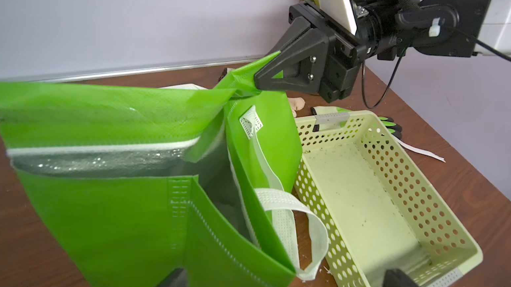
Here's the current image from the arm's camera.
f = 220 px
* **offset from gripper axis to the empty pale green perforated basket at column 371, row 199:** right 172 mm and down 196 mm
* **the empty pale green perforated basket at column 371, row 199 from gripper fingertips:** 382 mm
